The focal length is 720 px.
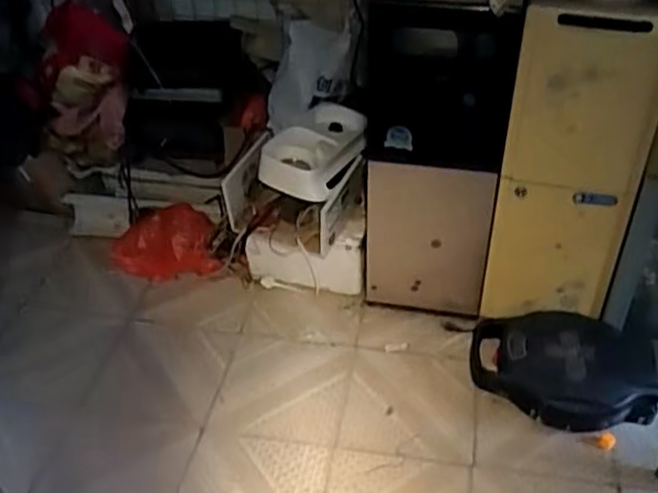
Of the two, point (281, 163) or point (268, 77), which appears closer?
point (281, 163)

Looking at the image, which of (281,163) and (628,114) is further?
(281,163)

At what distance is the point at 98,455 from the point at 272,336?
446 mm

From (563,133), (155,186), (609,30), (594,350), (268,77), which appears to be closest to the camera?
(609,30)

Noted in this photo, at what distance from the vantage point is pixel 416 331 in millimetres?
1668

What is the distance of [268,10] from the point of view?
1.640 m

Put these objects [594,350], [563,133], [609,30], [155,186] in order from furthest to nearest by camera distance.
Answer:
[155,186]
[594,350]
[563,133]
[609,30]

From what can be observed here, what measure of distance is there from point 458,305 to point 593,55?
65.3cm

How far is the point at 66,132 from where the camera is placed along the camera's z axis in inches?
69.91

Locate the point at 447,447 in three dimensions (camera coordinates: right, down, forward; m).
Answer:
(0.244, 0.415, 1.467)

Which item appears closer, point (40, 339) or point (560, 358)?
point (560, 358)

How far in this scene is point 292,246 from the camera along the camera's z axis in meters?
1.652

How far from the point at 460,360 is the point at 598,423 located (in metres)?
0.323

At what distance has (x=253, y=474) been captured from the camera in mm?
1430

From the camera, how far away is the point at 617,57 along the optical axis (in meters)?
1.209

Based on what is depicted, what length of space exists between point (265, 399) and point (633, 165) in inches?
35.17

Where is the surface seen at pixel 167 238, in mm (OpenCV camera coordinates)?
(-390, -20, 1750)

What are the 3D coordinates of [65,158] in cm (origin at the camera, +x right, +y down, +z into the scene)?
(-66.3, -22.3, 182.8)

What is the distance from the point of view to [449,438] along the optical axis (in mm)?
1481

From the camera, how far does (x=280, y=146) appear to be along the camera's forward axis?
1.576 metres

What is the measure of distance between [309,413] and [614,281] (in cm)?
71.9

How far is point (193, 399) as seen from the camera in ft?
5.171

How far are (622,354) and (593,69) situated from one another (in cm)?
61.1
